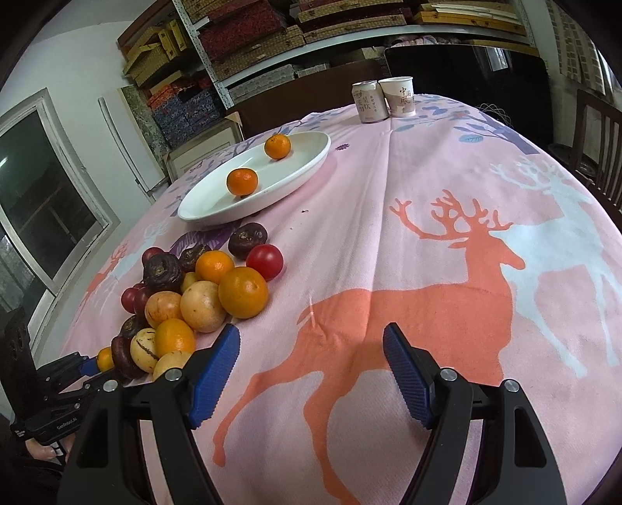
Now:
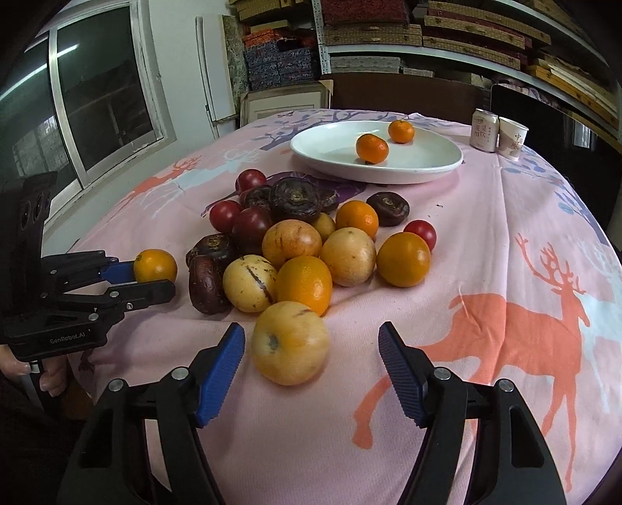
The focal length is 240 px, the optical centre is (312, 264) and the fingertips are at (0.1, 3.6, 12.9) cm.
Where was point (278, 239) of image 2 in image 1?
[148, 314]
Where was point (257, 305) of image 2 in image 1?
[151, 366]
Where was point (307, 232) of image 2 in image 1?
[165, 300]
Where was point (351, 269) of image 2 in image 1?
[197, 320]
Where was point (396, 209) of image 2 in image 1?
[250, 240]
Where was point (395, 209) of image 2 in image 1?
[249, 240]
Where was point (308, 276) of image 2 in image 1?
[170, 336]
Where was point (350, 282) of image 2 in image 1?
[208, 328]
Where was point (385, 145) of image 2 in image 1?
[251, 173]
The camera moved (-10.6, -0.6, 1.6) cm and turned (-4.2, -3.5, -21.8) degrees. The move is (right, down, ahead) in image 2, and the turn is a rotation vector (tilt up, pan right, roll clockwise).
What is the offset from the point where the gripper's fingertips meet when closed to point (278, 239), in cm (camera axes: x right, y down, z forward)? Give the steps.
Match in image 1: (148, 314)
Lens distortion: too large to triangulate
Estimated depth ≈ 15.6 cm
Right of the camera = (x − centre x) × depth / focal length = (278 − 312) × 15.6 / 240 = -2.2 cm
Down from the camera = (y − centre y) × depth / focal length = (239 − 264) × 15.6 / 240 = -1.6 cm
From the fingertips = (right, down, depth) − fingertips = (-2.2, -1.6, 15.6) − (0.1, 3.6, 12.9) = (-2.3, -5.2, 2.7) cm
Between the fingers? no
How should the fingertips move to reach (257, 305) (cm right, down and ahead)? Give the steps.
Match in image 1: (151, 366)
Lens distortion: too large to triangulate
Estimated depth ≈ 14.7 cm
Right of the camera = (x − centre x) × depth / focal length = (257 − 312) × 14.7 / 240 = -3.4 cm
Down from the camera = (y − centre y) × depth / focal length = (305 − 264) × 14.7 / 240 = 2.5 cm
From the fingertips = (right, down, depth) − fingertips = (-3.4, 2.5, 14.7) − (0.1, 3.6, 12.9) = (-3.5, -1.1, 1.8) cm
Between the fingers? no
